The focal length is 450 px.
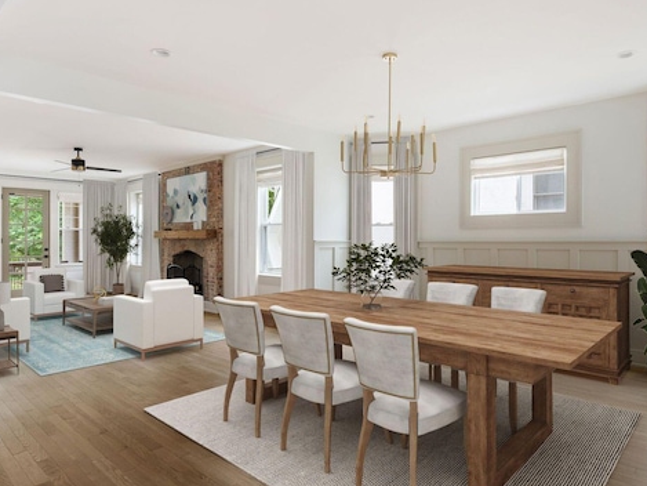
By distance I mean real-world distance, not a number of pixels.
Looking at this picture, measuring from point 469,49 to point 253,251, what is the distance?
464 centimetres

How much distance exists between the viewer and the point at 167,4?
107 inches

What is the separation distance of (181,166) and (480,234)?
5710 millimetres

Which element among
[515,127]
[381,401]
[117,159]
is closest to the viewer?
[381,401]

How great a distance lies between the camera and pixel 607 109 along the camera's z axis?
14.7 ft

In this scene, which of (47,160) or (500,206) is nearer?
(500,206)

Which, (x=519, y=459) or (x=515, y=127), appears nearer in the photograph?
(x=519, y=459)

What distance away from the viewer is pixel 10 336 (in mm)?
4427

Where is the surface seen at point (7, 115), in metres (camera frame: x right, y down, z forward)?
(-3.52, -1.43, 5.13)

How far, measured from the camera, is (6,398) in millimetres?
3695

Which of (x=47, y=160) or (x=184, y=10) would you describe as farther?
(x=47, y=160)

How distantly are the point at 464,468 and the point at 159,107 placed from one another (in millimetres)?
3888

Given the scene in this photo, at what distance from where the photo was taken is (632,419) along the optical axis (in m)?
3.14

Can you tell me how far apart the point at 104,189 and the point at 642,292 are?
1016 centimetres

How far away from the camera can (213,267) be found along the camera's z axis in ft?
25.6

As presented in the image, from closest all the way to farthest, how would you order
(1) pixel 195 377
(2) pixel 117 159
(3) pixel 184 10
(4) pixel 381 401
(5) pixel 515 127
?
(4) pixel 381 401, (3) pixel 184 10, (1) pixel 195 377, (5) pixel 515 127, (2) pixel 117 159

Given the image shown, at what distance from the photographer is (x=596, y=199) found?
4568mm

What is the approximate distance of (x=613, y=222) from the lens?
447 centimetres

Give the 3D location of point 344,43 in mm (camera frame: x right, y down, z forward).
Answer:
(151, -1424, 3226)

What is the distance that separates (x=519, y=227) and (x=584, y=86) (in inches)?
64.1

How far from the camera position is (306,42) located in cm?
321

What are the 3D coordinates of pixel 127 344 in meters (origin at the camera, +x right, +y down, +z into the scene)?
(-2.22, 1.15, 5.19)

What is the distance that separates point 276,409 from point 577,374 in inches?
110
